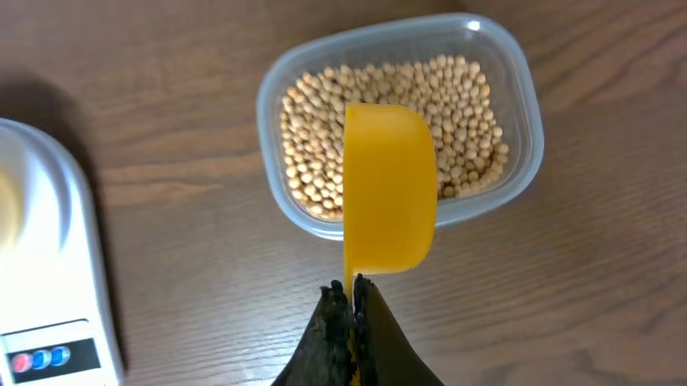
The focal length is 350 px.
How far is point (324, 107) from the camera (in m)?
0.219
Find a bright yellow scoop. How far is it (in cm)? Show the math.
Location: (390, 161)
Opposite edges: (390, 105), (390, 272)
Size in the image = 272 - 105 = 167 px
True size: about 5.4 cm
Distance from the camera = focal length * true size / size in the image = 350 * 5.4 / 167 = 11.3 cm
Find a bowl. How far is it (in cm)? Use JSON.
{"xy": [449, 33], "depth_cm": 20.7}
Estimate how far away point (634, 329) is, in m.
0.262
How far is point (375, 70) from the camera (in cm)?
22.6
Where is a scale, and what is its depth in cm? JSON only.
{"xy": [58, 342], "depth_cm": 25.1}
